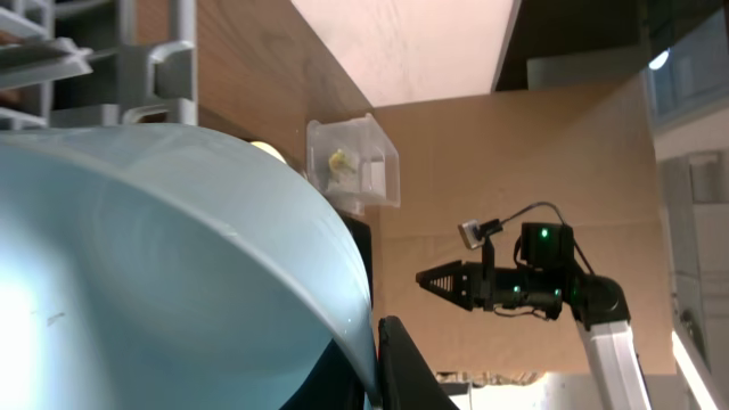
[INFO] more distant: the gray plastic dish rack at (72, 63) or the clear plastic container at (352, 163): The clear plastic container
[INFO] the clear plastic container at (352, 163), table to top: 9.9 centimeters
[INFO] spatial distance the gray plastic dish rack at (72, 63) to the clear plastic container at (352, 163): 53.9 centimeters
